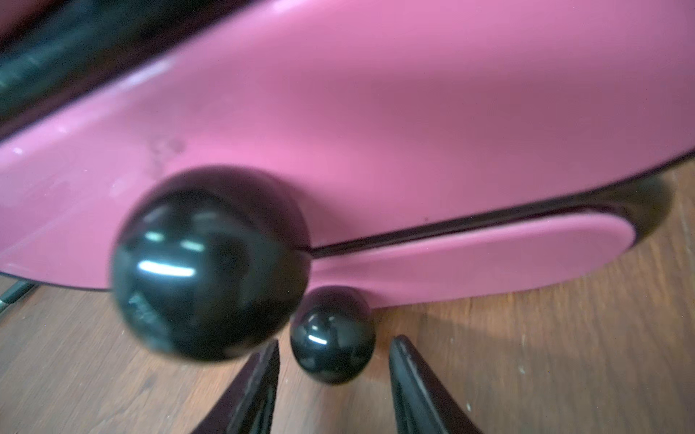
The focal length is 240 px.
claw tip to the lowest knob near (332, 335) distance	2.5 cm
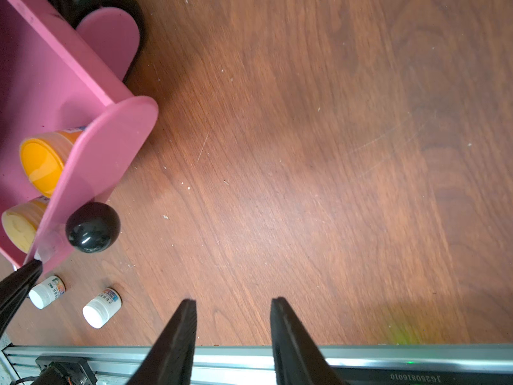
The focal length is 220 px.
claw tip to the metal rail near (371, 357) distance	17.0 cm
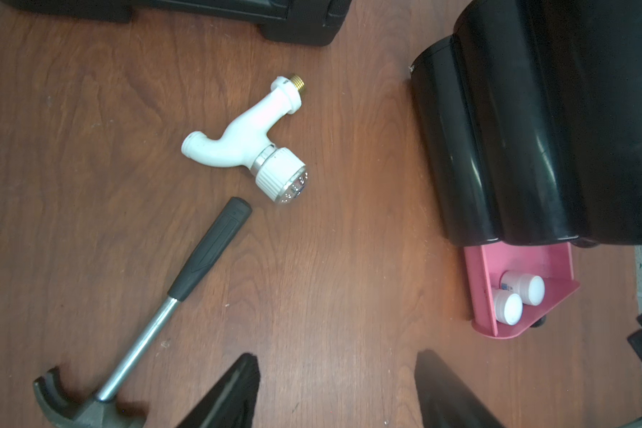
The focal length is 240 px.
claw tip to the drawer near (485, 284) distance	22.6 cm
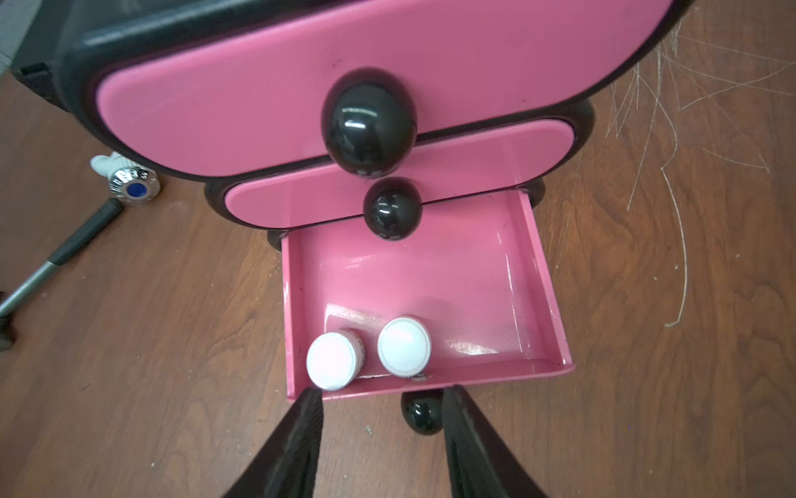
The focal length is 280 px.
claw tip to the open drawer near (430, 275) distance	11.9 cm
